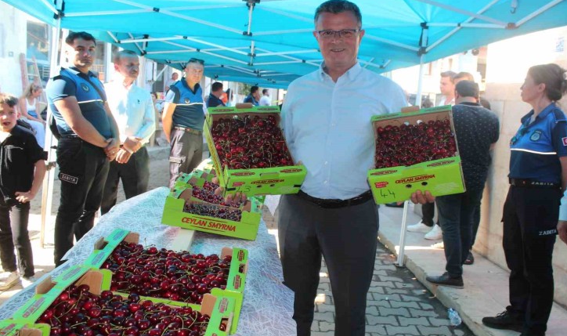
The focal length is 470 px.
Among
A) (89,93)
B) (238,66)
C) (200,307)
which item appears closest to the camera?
(200,307)

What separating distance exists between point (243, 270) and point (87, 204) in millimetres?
2492

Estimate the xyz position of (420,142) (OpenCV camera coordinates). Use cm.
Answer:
(77, -14, 265)

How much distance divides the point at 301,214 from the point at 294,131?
1.60 ft

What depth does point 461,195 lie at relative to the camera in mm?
4779

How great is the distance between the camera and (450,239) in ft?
15.6

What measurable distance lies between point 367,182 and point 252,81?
1562cm

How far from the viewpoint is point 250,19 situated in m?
5.58

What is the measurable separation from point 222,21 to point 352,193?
4.19 m

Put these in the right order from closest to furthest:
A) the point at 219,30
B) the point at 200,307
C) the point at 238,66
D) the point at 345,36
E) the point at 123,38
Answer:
the point at 200,307 < the point at 345,36 < the point at 219,30 < the point at 123,38 < the point at 238,66

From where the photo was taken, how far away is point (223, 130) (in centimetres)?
280

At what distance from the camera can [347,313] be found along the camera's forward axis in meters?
2.70

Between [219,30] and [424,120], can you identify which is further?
[219,30]

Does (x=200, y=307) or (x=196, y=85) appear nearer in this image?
(x=200, y=307)

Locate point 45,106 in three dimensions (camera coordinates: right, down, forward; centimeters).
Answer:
(-563, -145, 1123)

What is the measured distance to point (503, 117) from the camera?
5597 mm

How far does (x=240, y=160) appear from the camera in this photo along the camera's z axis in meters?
2.63

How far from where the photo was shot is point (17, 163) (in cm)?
409

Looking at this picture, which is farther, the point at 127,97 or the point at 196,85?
the point at 196,85

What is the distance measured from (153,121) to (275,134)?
3.21 metres

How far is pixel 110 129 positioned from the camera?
14.1ft

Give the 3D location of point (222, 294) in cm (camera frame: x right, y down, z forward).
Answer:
(-27, 57, 213)

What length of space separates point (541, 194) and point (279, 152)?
6.46 feet
